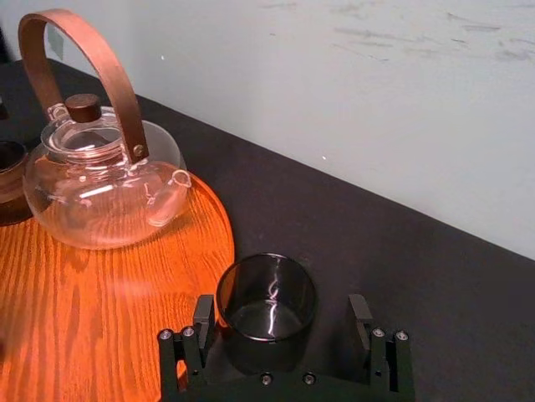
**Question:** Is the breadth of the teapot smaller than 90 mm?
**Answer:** no

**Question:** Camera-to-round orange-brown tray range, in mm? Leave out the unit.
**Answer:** 256

